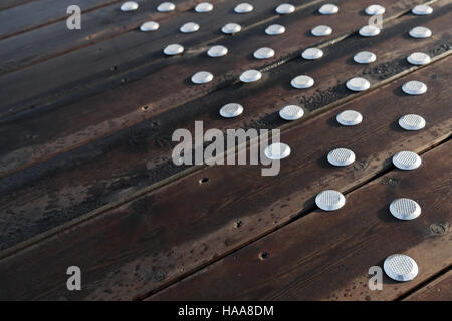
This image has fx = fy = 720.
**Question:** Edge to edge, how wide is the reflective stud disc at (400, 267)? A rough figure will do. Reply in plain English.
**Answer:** It's about 3 cm across.

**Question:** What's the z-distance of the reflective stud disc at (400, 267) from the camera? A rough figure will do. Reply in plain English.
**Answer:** The reflective stud disc at (400, 267) sits about 71 cm away.

